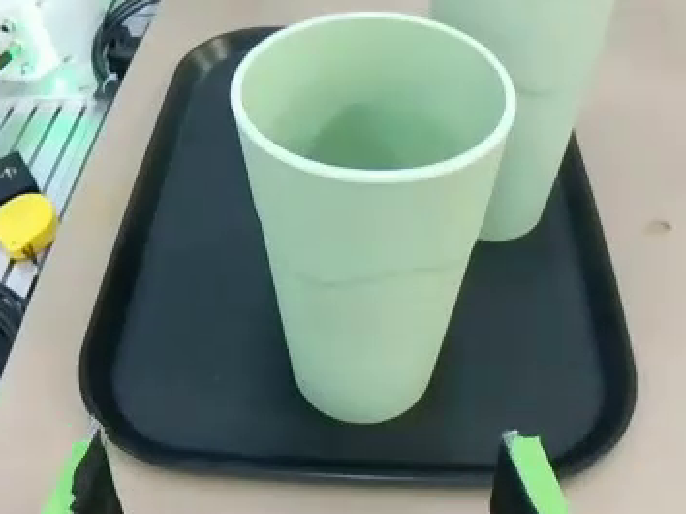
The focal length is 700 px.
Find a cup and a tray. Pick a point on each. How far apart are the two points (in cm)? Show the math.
Cup: pixel (373, 115), depth ≈ 25.8 cm
Tray: pixel (183, 367), depth ≈ 33.0 cm
Difference across the image ≈ 13.4 cm
Depth difference = 33.0 - 25.8 = 7.2 cm
Straight-line distance = sqrt(difference across the image^2 + depth difference^2) = sqrt(13.4^2 + 7.2^2) = 15.2 cm
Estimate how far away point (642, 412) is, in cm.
30.2
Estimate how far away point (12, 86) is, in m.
0.723
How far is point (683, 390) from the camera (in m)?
0.307
